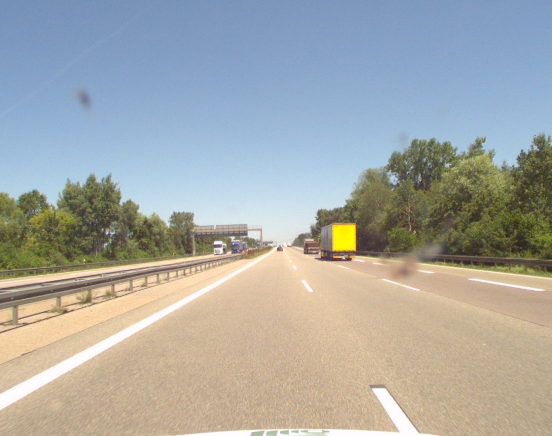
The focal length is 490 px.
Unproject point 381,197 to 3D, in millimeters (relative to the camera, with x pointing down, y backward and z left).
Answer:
(-3104, -79287, -17094)

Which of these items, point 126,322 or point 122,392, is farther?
point 126,322

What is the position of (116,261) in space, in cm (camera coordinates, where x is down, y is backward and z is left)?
(660, -7386, 2386)

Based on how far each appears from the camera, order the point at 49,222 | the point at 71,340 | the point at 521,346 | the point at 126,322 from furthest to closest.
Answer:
the point at 49,222, the point at 126,322, the point at 71,340, the point at 521,346

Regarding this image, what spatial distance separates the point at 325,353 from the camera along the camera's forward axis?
6933 mm

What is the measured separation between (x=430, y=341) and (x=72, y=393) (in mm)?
5258

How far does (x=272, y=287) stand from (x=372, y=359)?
12.4m

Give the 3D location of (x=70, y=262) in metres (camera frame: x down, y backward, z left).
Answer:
(5.96, -65.10, 27.04)

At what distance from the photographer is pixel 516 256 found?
3206 centimetres

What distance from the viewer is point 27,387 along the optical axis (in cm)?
542

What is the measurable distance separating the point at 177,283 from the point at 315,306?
10.6 meters

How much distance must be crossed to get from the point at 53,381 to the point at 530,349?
6464 mm

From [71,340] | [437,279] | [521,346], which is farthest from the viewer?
[437,279]

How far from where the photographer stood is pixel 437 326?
9.21 m

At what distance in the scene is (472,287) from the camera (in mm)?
17550

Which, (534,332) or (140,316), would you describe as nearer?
(534,332)

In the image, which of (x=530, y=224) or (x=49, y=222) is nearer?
(x=530, y=224)

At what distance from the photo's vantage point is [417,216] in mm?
57261

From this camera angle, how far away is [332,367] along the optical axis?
6.09 meters

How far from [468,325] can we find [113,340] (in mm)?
6439

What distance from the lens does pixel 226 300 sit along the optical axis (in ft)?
47.7

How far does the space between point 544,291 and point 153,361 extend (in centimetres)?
1373

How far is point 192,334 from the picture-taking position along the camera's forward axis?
8702 millimetres
